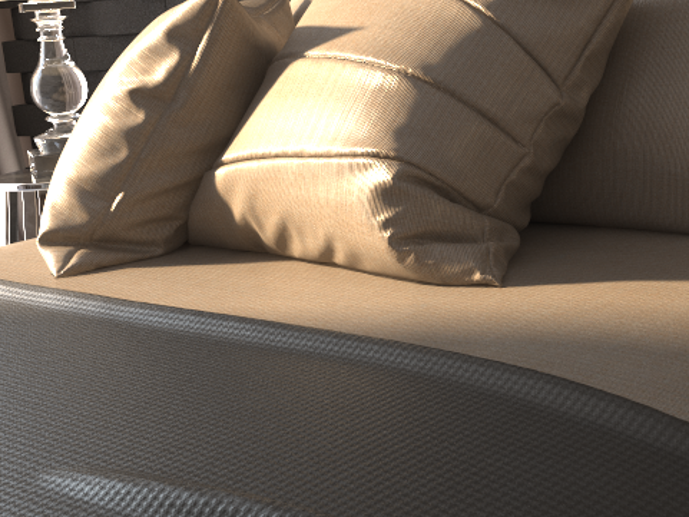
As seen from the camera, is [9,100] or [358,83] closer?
[358,83]

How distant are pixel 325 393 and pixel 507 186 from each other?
1.84 ft

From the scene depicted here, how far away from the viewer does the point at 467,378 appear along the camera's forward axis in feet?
3.50

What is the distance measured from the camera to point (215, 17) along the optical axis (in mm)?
1721

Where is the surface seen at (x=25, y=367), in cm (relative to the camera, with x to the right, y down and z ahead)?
(-30, 10, 128)

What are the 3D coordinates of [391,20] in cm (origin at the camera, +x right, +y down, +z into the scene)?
(6, -30, 161)

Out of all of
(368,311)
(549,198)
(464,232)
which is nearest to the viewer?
(368,311)

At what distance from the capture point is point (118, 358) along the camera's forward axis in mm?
1265

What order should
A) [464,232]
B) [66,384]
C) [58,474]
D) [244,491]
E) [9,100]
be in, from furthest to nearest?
[9,100] > [464,232] > [66,384] > [58,474] > [244,491]

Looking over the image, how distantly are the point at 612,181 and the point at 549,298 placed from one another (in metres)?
0.34

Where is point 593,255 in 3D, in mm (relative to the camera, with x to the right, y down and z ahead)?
(310, -3, 1547)

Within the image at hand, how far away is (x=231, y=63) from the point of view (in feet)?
5.78

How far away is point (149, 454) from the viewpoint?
100cm

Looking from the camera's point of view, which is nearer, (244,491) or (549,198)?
(244,491)

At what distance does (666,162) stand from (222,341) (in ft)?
2.11

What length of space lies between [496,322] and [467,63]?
1.27 feet

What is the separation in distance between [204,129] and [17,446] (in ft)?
2.67

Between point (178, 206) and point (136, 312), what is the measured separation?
1.48ft

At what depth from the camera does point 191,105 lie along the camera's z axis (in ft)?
5.83

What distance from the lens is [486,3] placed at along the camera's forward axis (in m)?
1.56

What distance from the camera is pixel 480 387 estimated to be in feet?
3.45

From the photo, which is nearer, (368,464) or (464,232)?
(368,464)

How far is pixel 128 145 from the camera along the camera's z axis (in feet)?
5.91
